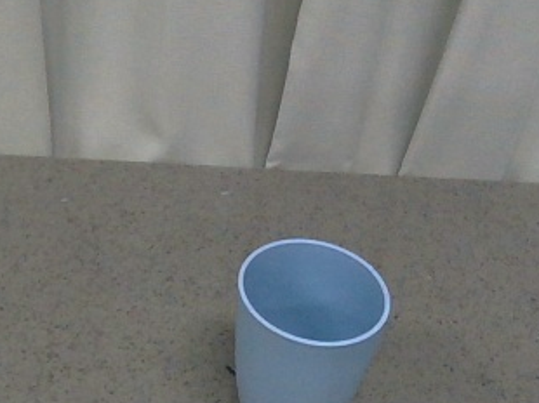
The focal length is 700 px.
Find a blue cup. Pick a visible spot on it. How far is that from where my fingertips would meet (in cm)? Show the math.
Where the fingertips would meet: at (255, 308), depth ≈ 10.2 cm
Blue cup: at (312, 344), depth ≈ 32.4 cm
Ahead = object depth - fingertip depth = 32.4 - 10.2 = 22.2 cm
Right of the fingertips ≈ 4.9 cm
Down from the fingertips ≈ 5.7 cm
Total distance = √(ahead² + right² + down²) = √(22.2² + 4.9² + 5.7²) = 23.4 cm
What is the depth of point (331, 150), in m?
0.63
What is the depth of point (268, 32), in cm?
58.0
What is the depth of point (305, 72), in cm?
57.8
